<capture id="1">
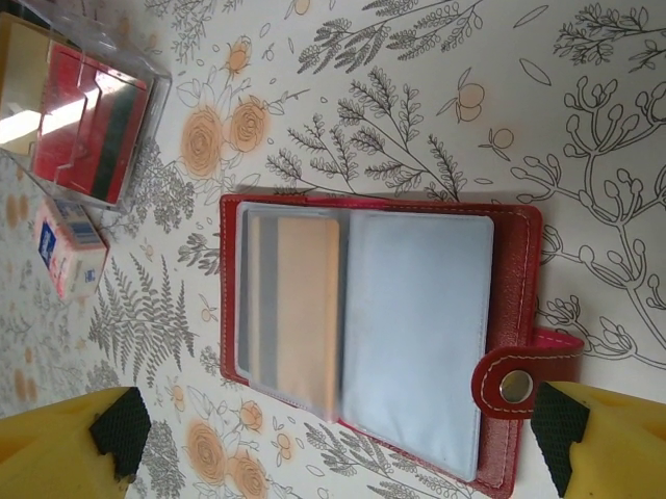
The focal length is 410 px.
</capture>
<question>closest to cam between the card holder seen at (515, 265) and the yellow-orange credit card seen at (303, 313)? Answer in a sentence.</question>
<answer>Checking the card holder seen at (515, 265) against the yellow-orange credit card seen at (303, 313), the one with less depth is the card holder.</answer>
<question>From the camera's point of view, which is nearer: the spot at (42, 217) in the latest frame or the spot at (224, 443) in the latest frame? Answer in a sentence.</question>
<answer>Comparing the spot at (42, 217) in the latest frame and the spot at (224, 443) in the latest frame, the smaller distance from the camera belongs to the spot at (224, 443) in the latest frame.</answer>
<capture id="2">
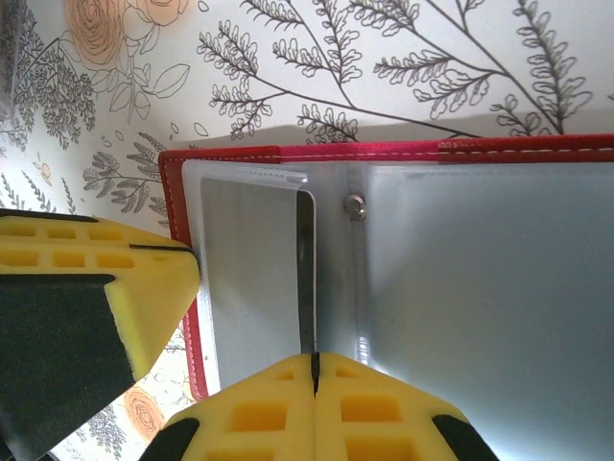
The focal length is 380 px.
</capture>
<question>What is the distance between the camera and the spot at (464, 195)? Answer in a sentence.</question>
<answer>The camera sees the spot at (464, 195) at a depth of 8.3 cm.</answer>
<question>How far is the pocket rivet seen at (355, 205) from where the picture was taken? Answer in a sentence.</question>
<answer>The pocket rivet seen at (355, 205) has a depth from the camera of 9.7 cm.</answer>
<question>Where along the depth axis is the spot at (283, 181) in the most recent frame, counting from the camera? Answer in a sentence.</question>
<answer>The spot at (283, 181) in the most recent frame has a depth from the camera of 10.5 cm.</answer>
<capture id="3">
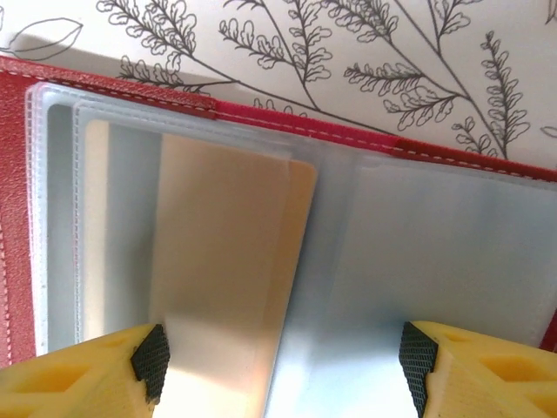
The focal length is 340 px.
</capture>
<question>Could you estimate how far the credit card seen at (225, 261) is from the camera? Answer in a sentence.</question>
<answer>The distance between the camera and the credit card seen at (225, 261) comes out to 8.4 cm.</answer>
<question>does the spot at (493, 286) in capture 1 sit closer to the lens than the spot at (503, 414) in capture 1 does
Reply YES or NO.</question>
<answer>NO</answer>
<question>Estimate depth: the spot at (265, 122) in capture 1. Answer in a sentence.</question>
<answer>In camera coordinates, the spot at (265, 122) in capture 1 has a depth of 20.9 cm.</answer>
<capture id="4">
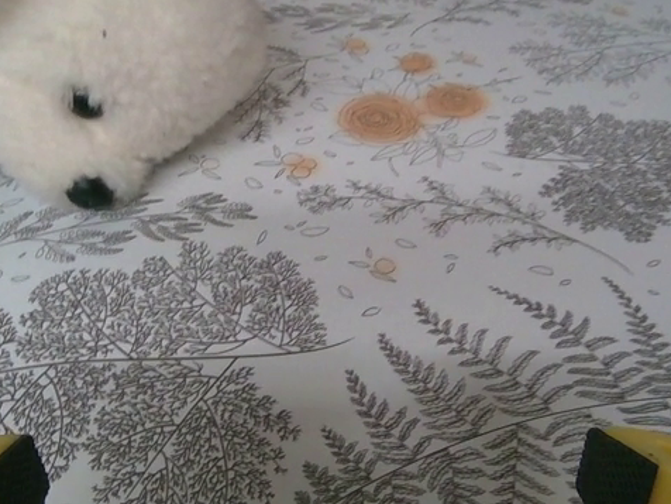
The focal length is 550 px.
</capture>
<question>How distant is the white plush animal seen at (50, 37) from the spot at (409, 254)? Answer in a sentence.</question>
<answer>In the real scene, the spot at (409, 254) and the white plush animal seen at (50, 37) are separated by 14.7 cm, point to point.</answer>
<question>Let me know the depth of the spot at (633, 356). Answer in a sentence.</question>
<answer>The camera is separated from the spot at (633, 356) by 18.9 cm.</answer>
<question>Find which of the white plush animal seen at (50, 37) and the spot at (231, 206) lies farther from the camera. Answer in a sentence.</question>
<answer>For the white plush animal seen at (50, 37) versus the spot at (231, 206), the deeper object is the spot at (231, 206).</answer>
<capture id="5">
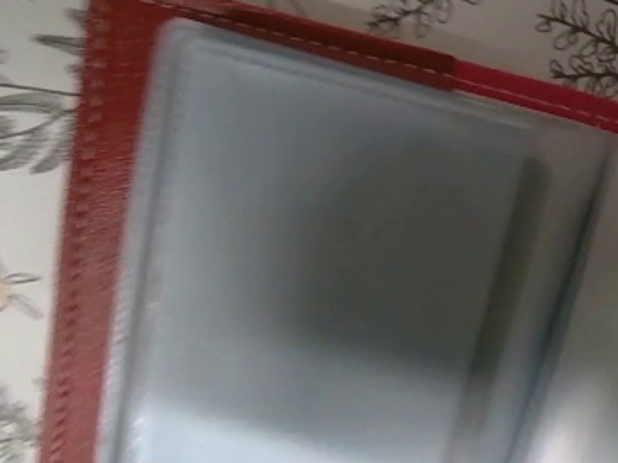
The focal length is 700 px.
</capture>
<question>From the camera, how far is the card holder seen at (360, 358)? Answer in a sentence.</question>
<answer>The card holder seen at (360, 358) is at a depth of 11.0 cm.</answer>
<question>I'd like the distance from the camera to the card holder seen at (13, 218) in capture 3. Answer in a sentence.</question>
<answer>The z-distance from the camera to the card holder seen at (13, 218) in capture 3 is 9.0 cm.</answer>
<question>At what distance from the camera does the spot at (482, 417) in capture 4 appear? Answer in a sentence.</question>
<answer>From the lens, the spot at (482, 417) in capture 4 is about 17.3 cm away.</answer>
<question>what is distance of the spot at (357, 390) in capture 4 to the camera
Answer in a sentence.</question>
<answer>The camera depth at the spot at (357, 390) in capture 4 is 17.7 cm.</answer>
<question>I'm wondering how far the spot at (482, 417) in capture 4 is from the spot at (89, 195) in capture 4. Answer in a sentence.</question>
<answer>From the spot at (89, 195) in capture 4 to the spot at (482, 417) in capture 4 it is 16.4 cm.</answer>
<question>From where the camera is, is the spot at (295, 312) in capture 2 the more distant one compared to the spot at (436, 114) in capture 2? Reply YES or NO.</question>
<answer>YES</answer>
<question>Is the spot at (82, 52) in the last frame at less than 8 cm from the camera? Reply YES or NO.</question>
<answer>NO</answer>
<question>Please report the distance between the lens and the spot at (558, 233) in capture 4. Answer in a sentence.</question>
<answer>As far as I can tell, the spot at (558, 233) in capture 4 is 22.4 cm from the camera.</answer>
